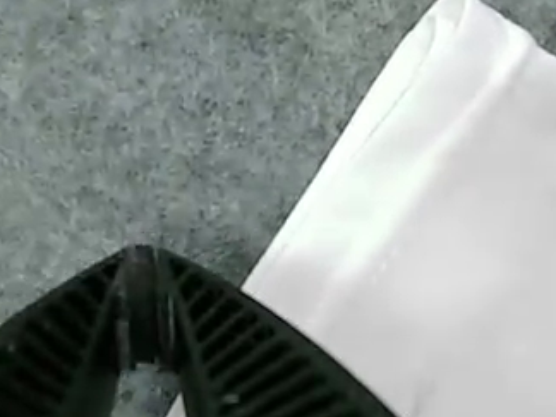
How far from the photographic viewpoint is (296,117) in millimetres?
149

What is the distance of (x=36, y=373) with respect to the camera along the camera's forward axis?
0.096 m

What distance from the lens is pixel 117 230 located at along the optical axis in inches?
5.56

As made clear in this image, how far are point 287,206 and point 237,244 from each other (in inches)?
0.47

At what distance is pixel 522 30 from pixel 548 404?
0.067 meters

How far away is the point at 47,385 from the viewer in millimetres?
94

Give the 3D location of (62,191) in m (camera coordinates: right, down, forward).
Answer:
(-0.039, -0.003, 0.139)

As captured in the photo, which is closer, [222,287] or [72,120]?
[222,287]

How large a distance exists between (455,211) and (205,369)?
6.3 cm

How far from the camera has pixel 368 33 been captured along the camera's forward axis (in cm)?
15.2

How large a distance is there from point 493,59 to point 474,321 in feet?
0.152

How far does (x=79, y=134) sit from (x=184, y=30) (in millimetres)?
28

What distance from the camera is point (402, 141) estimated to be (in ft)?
0.467

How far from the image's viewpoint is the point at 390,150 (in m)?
0.142

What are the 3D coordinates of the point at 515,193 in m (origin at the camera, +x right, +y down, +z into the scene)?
(0.042, -0.003, 0.145)

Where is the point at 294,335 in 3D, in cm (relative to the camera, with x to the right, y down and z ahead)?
(0.2, 1.6, 10.5)

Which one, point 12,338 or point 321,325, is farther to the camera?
point 321,325

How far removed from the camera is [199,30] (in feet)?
0.474

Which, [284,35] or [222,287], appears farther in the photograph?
[284,35]

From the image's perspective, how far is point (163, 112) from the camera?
0.469 feet

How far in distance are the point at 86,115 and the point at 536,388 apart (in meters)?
0.092
